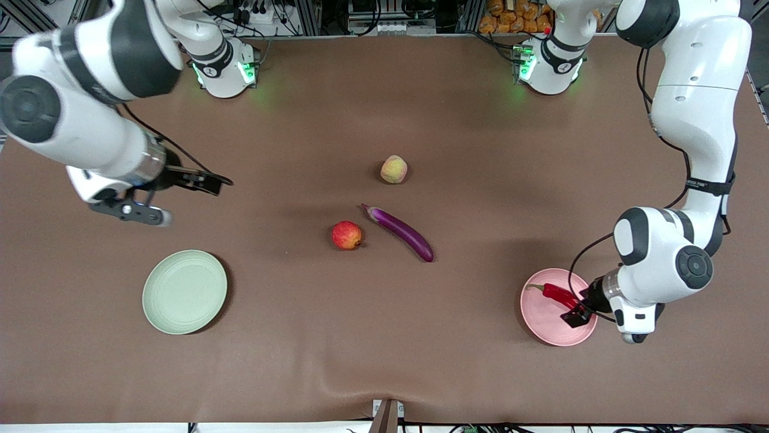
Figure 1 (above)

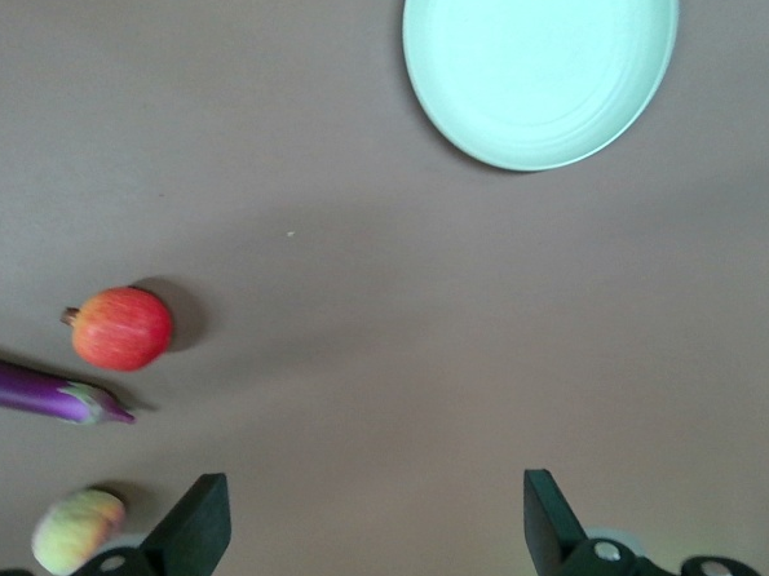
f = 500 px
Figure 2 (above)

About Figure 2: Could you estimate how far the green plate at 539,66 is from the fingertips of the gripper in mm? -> approx. 396 mm
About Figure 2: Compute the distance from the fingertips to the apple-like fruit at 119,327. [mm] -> approx. 356 mm
